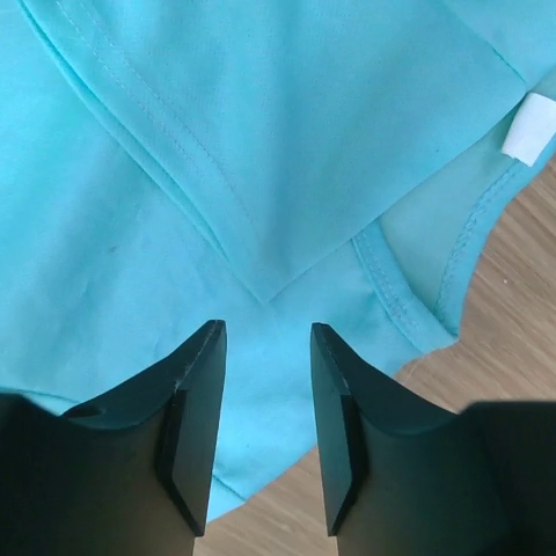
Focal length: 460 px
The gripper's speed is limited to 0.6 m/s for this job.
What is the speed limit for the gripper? 0.6 m/s
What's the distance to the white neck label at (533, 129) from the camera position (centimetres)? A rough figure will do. Looks like 18 centimeters.
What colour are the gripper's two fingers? The gripper's fingers are black.
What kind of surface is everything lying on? A wood-grain surface
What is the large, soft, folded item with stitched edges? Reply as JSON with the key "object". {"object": "garment"}
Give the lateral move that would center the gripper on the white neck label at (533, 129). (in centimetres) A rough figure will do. I'd say 11 centimeters to the right.
